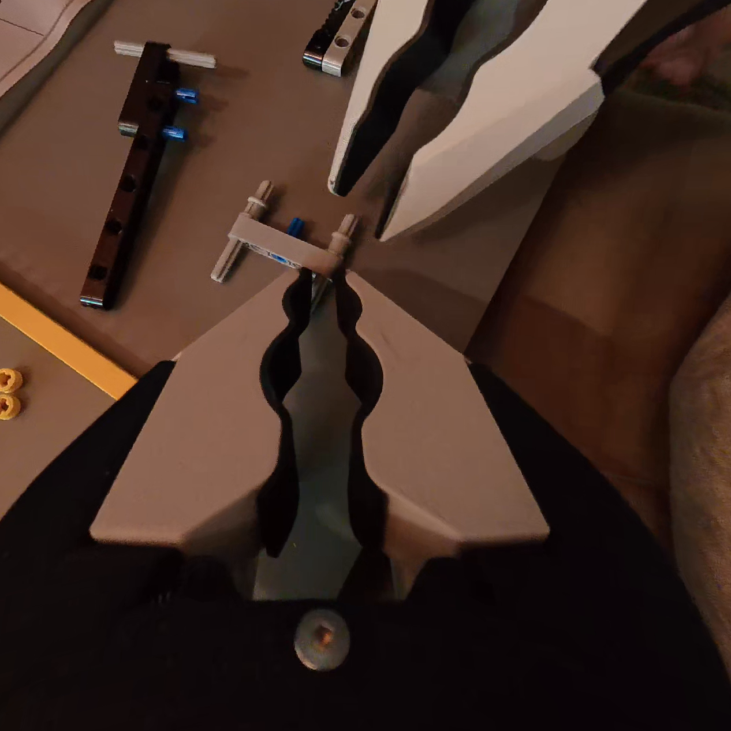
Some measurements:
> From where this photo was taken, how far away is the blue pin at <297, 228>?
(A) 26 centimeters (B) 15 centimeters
(B)
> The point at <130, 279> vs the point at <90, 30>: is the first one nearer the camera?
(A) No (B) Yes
(B)
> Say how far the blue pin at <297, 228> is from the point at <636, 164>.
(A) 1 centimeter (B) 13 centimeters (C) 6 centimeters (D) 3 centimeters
(B)
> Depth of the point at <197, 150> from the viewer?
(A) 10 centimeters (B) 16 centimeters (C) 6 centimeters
(B)
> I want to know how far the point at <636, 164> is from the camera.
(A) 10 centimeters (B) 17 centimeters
(B)
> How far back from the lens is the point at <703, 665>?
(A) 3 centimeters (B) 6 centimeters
(B)
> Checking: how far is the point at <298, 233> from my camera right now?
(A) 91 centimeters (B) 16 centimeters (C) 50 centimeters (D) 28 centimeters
(B)
